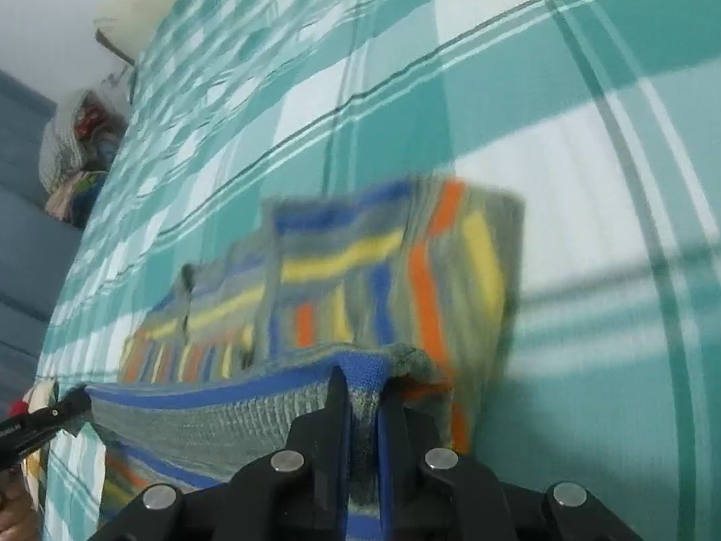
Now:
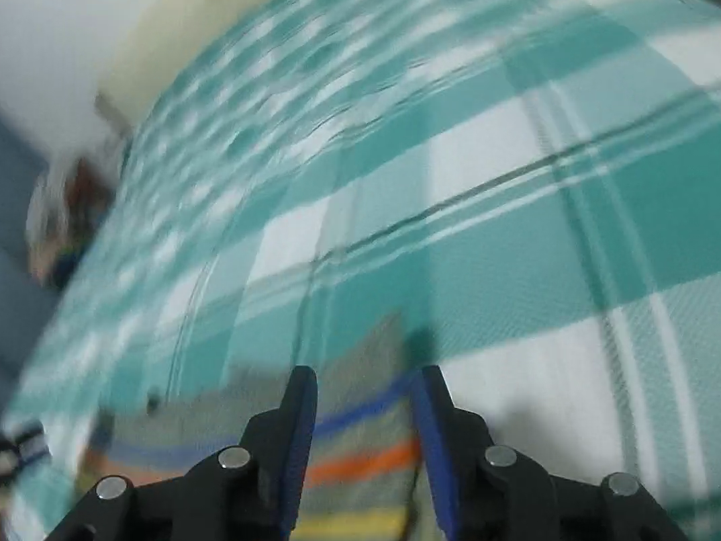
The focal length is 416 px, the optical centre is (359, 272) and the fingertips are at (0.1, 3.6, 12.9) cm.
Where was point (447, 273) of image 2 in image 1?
[459, 90]
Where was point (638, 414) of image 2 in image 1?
[643, 173]
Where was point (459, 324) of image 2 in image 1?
[474, 124]
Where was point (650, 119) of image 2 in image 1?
out of view
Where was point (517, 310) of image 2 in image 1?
[524, 104]
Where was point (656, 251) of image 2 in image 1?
[644, 51]
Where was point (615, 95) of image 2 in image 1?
out of view
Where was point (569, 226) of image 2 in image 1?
[564, 38]
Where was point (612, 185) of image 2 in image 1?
[599, 8]
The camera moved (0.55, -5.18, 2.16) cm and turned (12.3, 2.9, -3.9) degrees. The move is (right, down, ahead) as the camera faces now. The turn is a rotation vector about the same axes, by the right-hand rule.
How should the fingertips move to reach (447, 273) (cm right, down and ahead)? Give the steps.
In image 1: (459, 90)
Lens distortion: too large to triangulate
Estimated depth: about 20.9 cm
Right of the camera = (x - centre x) * depth / focal length = (447 - 359) * 20.9 / 416 = 4.4 cm
Down from the camera = (y - centre y) * depth / focal length = (273 - 272) * 20.9 / 416 = 0.1 cm
From the fingertips = (right, down, depth) - fingertips = (4.4, 0.1, 20.9) - (0.1, 3.6, 12.9) = (4.3, -3.5, 8.0) cm
Between the fingers? no
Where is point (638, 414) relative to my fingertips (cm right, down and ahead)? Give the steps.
In image 1: (643, 173)
Lens distortion: too large to triangulate
Estimated depth: about 11.4 cm
Right of the camera: about 9.7 cm
Down from the camera: about 4.9 cm
From the fingertips = (right, down, depth) - fingertips = (9.7, 4.9, 11.4) - (0.1, 3.6, 12.9) = (9.6, 1.3, -1.5) cm
Between the fingers? no
